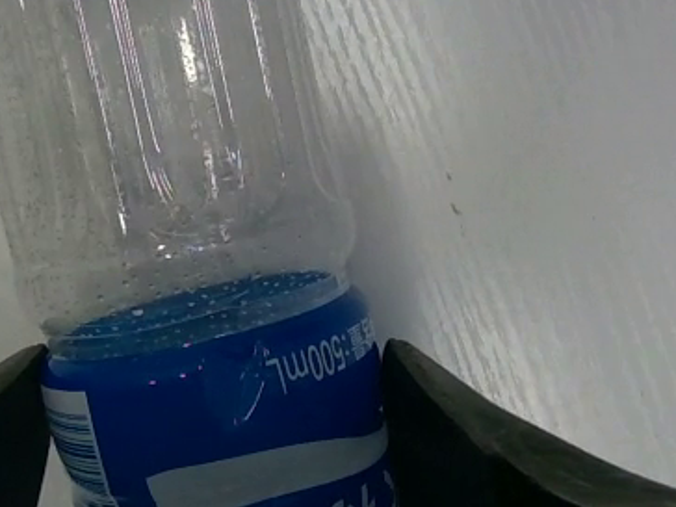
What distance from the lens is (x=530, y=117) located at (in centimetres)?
16.8

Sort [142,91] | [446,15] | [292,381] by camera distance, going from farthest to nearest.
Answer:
[446,15], [142,91], [292,381]

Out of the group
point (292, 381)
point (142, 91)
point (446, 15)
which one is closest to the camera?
point (292, 381)

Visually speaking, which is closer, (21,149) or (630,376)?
(21,149)

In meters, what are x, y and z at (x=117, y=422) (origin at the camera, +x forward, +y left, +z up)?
(0.111, 0.034, -0.026)

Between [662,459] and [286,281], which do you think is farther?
[662,459]

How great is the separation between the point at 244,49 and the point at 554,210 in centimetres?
7.7

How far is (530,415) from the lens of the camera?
0.580ft

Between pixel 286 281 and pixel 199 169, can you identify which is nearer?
pixel 286 281

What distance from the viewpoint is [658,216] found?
17.1 cm

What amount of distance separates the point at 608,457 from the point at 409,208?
7.5 cm

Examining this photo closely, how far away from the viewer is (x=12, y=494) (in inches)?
4.48

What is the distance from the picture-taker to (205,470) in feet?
0.370

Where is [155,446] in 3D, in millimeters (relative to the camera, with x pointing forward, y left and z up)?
(111, 28, -30)

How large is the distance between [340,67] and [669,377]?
0.103m

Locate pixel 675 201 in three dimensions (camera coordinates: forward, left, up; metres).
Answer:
(0.171, -0.073, 0.011)

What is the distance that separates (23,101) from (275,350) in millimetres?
83

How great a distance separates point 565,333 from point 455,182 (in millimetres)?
43

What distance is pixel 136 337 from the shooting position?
11.6 centimetres

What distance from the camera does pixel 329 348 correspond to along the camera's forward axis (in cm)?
12.0

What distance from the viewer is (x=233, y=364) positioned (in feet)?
0.372

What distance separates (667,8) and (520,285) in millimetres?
66

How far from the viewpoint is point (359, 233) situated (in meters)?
0.170
